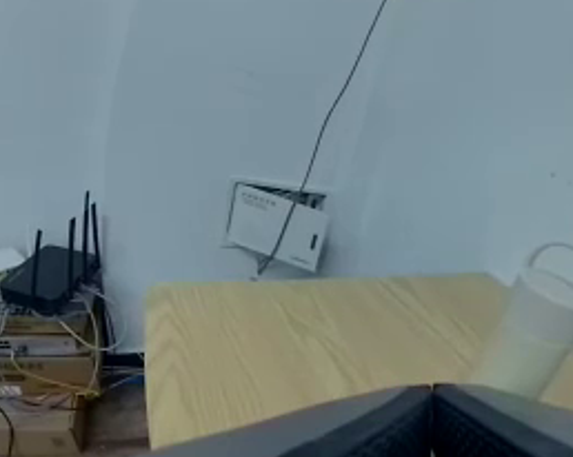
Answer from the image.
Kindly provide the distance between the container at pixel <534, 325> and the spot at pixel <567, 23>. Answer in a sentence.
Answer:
My estimate is 25.5 inches.
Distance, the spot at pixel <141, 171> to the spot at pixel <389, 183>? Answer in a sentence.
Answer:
That's roughly 26.8 inches.
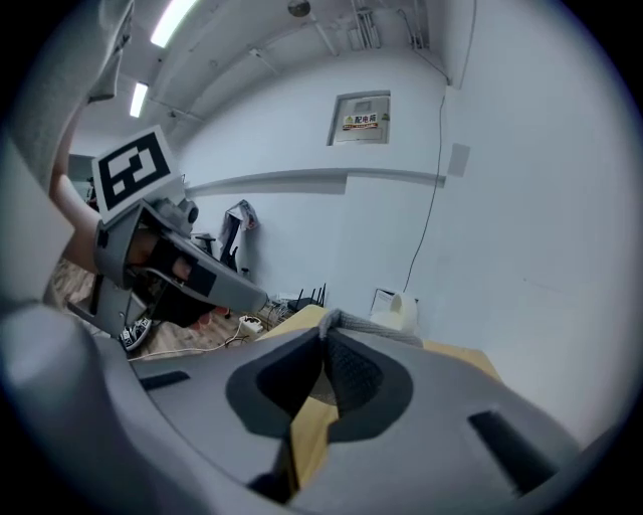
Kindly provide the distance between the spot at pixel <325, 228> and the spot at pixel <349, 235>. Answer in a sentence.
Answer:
My estimate is 9.8 inches.
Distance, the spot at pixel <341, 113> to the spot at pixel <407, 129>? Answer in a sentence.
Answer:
That's roughly 22.7 inches.
